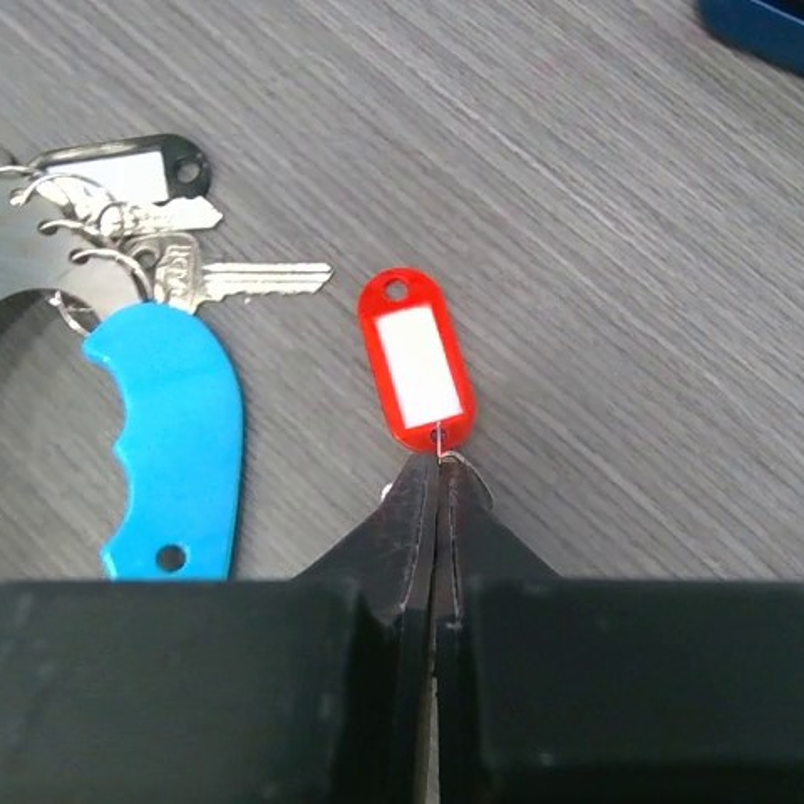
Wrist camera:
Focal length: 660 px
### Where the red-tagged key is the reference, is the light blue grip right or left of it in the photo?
left

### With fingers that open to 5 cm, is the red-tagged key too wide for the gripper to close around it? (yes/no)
no

